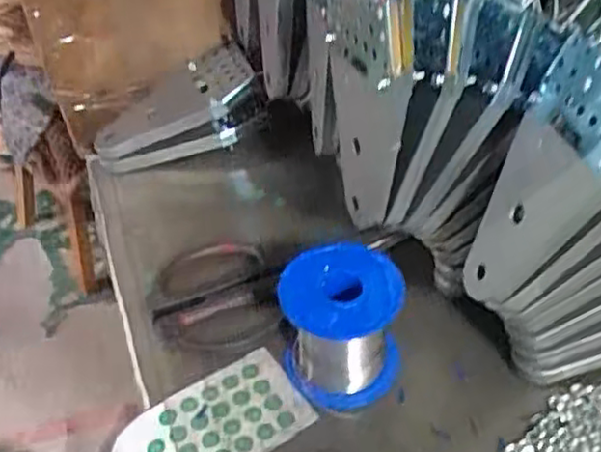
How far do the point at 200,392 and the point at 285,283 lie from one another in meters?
0.08

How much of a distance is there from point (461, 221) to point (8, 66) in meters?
1.14

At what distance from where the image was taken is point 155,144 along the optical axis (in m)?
0.54

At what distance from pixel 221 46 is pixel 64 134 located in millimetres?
678

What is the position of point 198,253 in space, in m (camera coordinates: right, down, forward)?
(-0.069, 0.018, 0.469)

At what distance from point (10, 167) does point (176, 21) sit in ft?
5.34

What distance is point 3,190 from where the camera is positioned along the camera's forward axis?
196.9cm

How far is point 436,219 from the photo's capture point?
0.39 meters

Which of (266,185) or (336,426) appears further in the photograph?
(266,185)

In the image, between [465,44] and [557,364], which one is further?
[557,364]

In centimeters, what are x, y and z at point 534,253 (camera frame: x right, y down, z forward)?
(11.1, 1.3, 32.1)

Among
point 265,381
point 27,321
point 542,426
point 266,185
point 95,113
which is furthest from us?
point 27,321

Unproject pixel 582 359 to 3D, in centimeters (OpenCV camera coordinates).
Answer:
(15.6, 7.4, 37.4)

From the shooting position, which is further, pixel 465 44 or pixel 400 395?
pixel 400 395

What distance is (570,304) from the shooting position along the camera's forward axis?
1.149ft

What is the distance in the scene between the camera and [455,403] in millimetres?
375

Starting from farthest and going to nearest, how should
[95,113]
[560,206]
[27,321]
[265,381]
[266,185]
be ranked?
[27,321]
[95,113]
[266,185]
[265,381]
[560,206]

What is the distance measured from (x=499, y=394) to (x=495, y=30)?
195 mm

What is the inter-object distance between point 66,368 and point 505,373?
1.33m

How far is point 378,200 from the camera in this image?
14.52 inches

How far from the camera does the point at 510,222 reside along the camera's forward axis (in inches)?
12.89

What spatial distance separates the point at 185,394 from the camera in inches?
15.52

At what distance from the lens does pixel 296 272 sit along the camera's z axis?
0.37m
